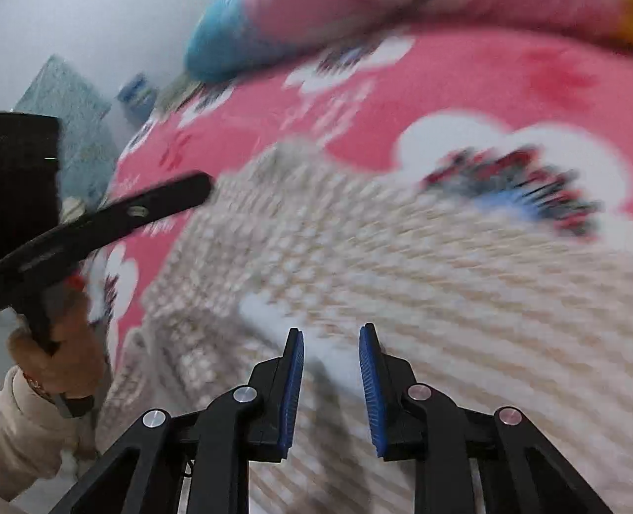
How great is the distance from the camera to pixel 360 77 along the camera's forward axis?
1.162ft

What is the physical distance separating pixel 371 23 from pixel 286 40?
169mm

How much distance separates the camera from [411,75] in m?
0.30

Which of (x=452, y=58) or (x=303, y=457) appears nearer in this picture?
(x=303, y=457)

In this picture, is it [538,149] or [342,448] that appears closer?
[342,448]

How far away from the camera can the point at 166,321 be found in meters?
0.22

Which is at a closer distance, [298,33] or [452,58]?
[452,58]

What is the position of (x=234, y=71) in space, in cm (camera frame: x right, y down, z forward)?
(-21.8, -48.3, 66.9)

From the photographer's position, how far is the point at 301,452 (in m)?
0.12

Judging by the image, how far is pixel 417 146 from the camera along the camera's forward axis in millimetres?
233

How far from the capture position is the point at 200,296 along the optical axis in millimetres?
215

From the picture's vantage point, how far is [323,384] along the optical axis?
135 mm

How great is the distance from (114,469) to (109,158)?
2.48 metres

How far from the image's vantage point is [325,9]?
0.41 m

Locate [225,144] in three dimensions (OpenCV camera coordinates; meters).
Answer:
(-0.140, -0.172, 0.430)

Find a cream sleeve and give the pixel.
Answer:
(1, 440)

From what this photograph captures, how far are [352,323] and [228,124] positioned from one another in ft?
1.55

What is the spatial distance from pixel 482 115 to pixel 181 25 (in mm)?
2278
